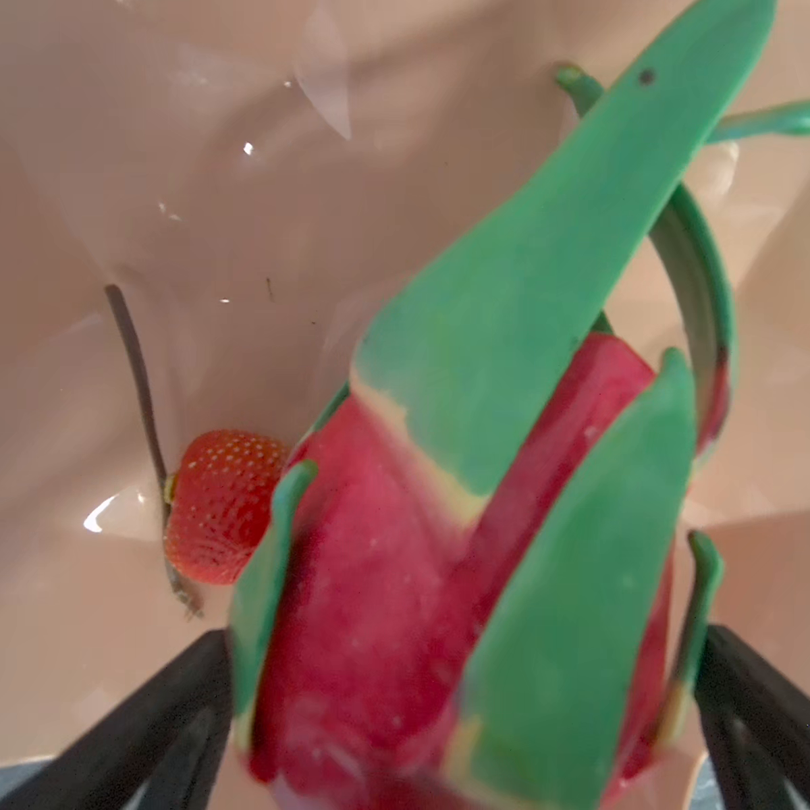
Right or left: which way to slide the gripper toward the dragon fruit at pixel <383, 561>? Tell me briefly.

Left!

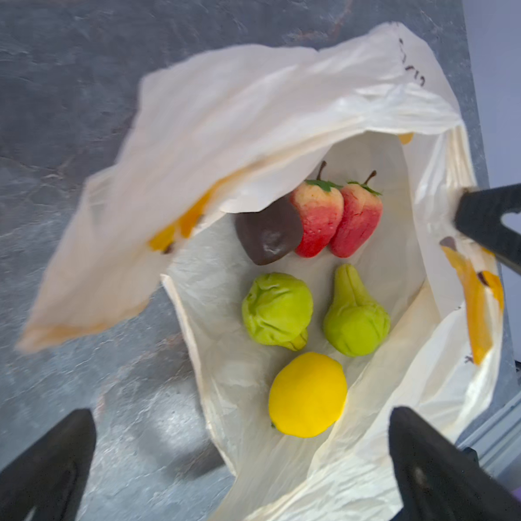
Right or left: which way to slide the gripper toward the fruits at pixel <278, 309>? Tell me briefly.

Right!

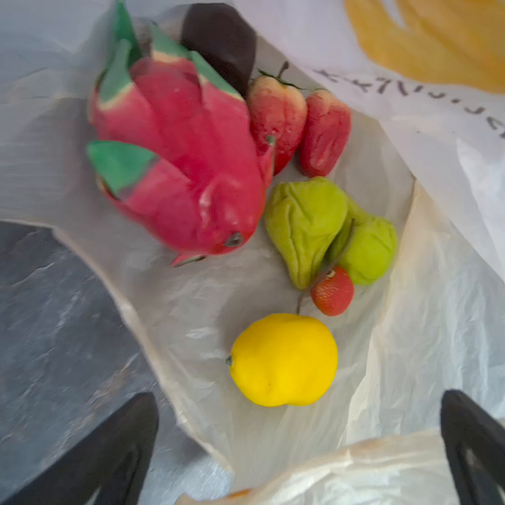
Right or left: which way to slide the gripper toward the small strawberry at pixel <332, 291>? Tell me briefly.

Right!

